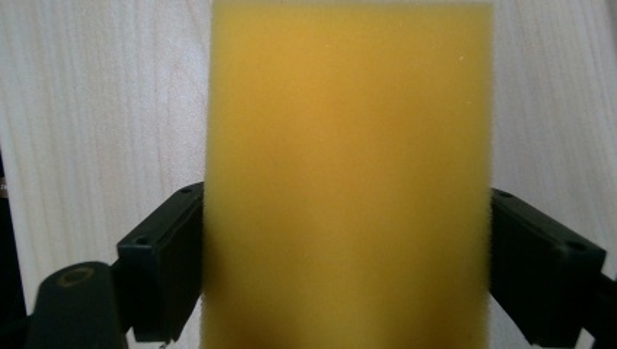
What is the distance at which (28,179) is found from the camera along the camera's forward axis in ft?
0.366

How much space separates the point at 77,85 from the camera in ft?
0.366

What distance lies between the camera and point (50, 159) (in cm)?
11.2

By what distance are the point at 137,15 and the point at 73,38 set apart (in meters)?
0.024

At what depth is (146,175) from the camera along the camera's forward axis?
11.1 centimetres

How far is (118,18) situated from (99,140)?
0.145 feet

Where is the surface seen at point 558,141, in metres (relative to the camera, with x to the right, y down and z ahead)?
(0.086, -0.012, 0.108)

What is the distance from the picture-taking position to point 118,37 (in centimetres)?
11.2

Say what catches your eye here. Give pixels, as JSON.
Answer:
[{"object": "yellow sponge", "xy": [349, 175]}]

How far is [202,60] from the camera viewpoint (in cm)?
11.1

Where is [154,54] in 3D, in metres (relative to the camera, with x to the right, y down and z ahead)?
(-0.054, -0.043, 0.111)

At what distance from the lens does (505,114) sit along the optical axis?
0.355ft

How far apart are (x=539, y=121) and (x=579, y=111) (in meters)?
0.014

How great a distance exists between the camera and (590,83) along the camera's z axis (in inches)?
4.23
